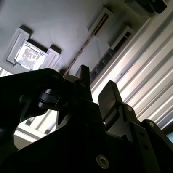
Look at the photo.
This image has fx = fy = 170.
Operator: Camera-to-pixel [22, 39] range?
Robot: It's 0.228 m away.
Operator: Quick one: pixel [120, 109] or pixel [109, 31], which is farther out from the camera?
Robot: Pixel [109, 31] is the farther one.
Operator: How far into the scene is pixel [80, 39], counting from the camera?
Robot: Pixel [80, 39] sits about 0.236 m away.
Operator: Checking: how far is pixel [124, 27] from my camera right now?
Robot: I'd say 0.231 m.
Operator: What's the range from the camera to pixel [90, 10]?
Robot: Looks like 0.220 m.
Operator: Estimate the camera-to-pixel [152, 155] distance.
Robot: Looks like 0.077 m.
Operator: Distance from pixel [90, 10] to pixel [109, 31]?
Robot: 0.038 m or so.
